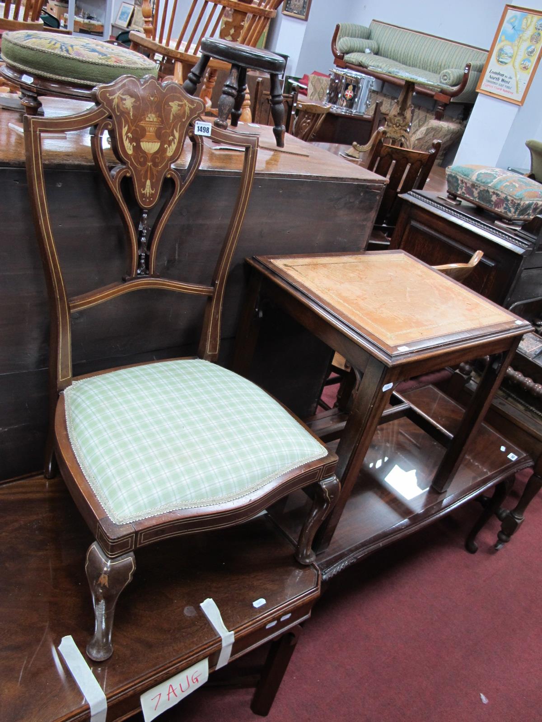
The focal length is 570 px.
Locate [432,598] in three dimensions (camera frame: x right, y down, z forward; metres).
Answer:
(0.49, 0.73, 1.73)

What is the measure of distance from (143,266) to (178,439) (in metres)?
0.41

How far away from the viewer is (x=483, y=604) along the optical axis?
1.76 meters

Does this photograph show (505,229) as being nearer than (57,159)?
No

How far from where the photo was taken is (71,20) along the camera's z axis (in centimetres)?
380

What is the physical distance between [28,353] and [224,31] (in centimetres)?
175

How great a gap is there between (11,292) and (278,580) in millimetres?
813

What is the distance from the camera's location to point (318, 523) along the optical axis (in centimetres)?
122

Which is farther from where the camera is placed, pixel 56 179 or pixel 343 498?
pixel 343 498

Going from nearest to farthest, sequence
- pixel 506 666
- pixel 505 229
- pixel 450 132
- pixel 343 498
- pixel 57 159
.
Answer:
1. pixel 57 159
2. pixel 343 498
3. pixel 506 666
4. pixel 505 229
5. pixel 450 132

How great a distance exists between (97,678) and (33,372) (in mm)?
632

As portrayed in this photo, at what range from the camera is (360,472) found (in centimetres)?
175

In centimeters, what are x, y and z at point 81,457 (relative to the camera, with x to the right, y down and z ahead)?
(-33, 17, 97)

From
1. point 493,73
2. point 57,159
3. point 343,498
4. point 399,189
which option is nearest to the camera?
point 57,159

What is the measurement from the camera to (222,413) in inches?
43.6

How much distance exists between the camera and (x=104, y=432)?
99cm

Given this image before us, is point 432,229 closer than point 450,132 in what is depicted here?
Yes

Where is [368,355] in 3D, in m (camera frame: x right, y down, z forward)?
(0.20, -0.01, 1.15)

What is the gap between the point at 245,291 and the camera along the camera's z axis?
5.07 ft

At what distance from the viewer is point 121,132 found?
3.37 feet

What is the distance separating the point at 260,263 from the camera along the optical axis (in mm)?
1392

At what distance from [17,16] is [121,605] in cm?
248

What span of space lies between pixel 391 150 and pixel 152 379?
232 cm
